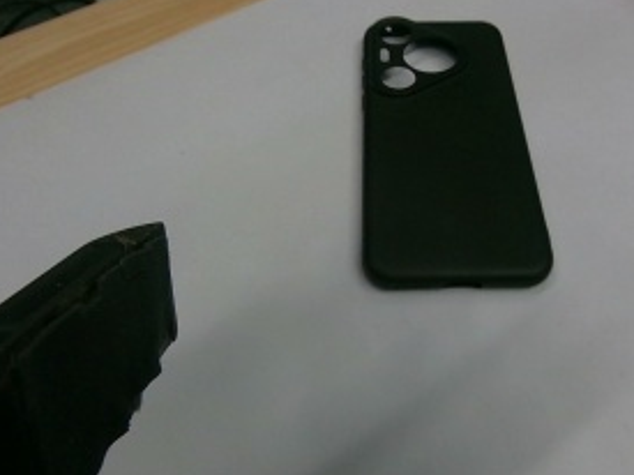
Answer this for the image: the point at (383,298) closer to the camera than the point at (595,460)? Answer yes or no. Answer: no
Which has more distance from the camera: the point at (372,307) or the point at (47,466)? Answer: the point at (372,307)
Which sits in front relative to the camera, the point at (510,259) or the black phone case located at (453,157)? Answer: the point at (510,259)
